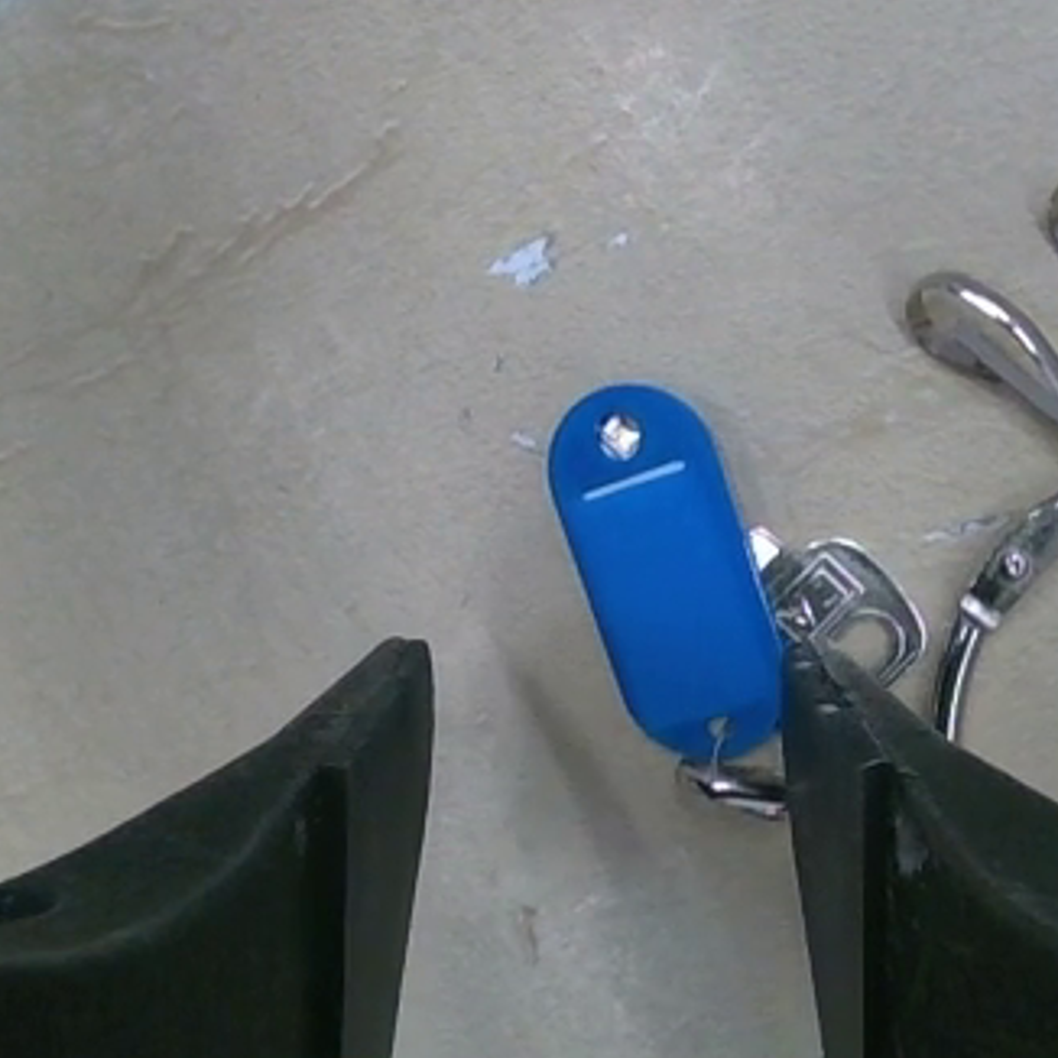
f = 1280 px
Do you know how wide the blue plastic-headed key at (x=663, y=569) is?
2.1 centimetres
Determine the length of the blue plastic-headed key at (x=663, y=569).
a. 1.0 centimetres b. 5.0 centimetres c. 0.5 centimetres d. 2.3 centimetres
b
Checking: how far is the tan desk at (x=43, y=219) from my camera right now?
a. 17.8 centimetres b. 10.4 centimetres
a
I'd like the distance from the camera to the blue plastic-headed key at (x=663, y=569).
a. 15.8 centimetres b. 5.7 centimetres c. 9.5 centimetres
a
